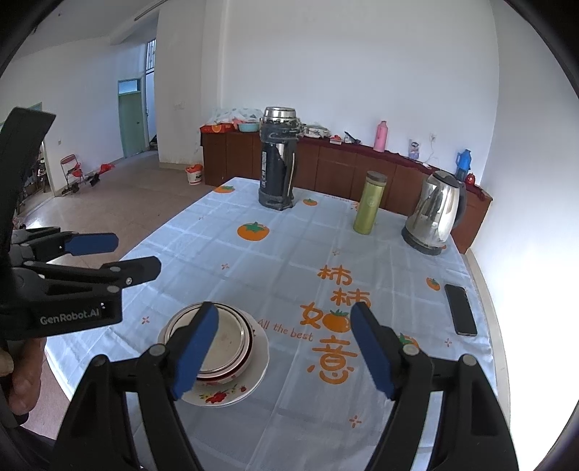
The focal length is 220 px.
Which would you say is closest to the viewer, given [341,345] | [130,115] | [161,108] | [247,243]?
[341,345]

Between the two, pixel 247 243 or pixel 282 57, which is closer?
pixel 247 243

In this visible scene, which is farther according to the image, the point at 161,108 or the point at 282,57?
the point at 161,108

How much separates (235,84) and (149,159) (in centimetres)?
315.2

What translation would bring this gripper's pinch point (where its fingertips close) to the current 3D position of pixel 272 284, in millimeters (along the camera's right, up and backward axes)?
(-24, -42, -341)

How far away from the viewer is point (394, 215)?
0.789 meters

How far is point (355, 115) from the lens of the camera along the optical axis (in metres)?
2.133

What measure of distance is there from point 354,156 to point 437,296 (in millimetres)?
1977

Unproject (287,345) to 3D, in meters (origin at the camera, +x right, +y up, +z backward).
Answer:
(0.007, -0.168, -0.355)

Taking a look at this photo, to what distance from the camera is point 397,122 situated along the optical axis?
1.976 m

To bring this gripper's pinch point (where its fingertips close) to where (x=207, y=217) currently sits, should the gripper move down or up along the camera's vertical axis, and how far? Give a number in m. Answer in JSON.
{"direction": "up", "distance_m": 0.134}

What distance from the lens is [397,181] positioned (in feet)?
6.623

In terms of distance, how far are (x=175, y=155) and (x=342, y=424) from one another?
4.272 m

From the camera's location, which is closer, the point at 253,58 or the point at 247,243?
the point at 247,243

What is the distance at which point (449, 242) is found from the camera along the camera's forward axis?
67.1 cm

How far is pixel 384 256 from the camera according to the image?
57.3 centimetres

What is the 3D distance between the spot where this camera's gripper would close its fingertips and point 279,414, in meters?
0.243

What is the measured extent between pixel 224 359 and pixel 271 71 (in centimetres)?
306.5

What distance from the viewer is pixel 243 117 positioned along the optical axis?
2.440m

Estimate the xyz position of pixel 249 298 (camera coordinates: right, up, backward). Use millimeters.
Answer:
(-68, -102, -435)

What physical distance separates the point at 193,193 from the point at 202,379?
2921 mm

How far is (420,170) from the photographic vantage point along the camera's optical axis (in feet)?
6.137

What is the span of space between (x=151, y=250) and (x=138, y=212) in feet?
7.635

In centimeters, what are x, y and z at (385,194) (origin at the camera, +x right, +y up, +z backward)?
(109.6, 57.7, -215.7)

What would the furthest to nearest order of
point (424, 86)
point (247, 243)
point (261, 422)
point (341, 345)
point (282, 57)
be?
point (282, 57) → point (424, 86) → point (247, 243) → point (341, 345) → point (261, 422)

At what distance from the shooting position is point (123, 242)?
6.021ft

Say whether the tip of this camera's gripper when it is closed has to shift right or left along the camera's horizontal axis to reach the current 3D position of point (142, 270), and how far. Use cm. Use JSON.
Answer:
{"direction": "left", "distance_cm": 10.2}
